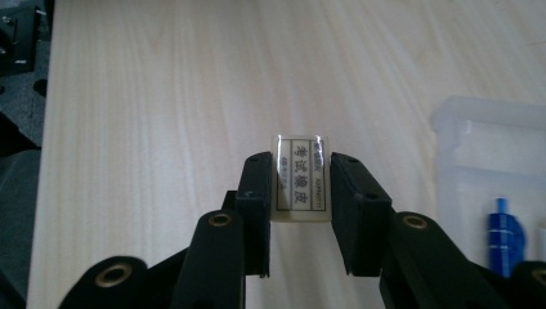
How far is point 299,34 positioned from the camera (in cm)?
19.5

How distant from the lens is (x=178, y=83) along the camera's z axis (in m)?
0.179

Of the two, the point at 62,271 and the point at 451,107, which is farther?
the point at 451,107

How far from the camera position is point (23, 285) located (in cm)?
21.1

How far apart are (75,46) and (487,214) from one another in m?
0.273

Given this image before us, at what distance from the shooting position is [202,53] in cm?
18.8

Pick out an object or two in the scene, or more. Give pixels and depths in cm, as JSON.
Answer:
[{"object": "eraser", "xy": [299, 179], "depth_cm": 8.7}]

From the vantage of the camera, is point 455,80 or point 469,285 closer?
point 469,285

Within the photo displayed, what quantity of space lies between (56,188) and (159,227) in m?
0.063

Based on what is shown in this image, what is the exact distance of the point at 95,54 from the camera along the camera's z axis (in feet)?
0.611

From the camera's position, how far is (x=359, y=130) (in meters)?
0.167

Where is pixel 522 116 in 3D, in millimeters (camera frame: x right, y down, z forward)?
(154, -23, 171)

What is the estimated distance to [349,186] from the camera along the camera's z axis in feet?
0.247

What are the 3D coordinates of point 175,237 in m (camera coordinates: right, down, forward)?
(-0.050, 0.043, 0.144)

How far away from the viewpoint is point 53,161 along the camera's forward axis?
15.8 cm

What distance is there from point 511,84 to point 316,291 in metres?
0.181

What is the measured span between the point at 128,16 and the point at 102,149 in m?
0.104

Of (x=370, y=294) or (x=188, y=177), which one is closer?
(x=370, y=294)
